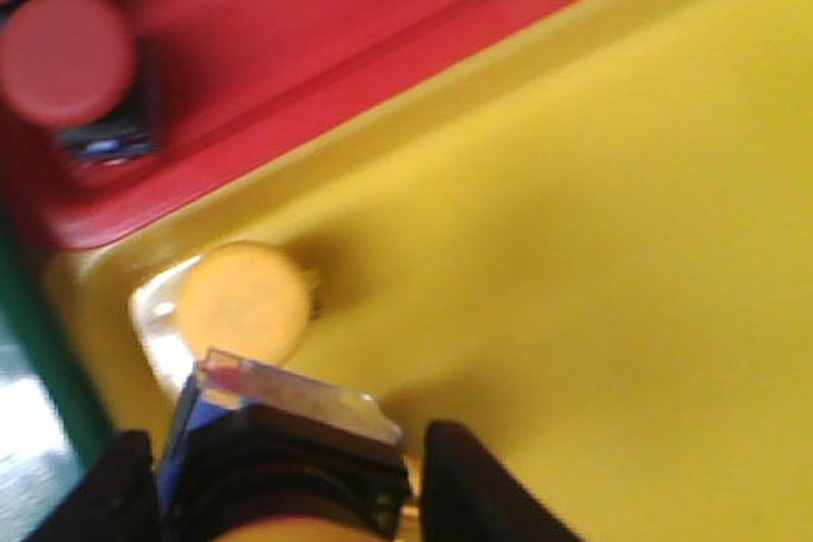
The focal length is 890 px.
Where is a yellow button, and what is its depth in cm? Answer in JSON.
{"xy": [244, 297], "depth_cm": 24.7}
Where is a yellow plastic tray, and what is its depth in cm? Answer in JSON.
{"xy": [588, 248], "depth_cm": 32.0}
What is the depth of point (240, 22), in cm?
32.8
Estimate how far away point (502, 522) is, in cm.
8.7
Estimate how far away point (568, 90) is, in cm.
32.4
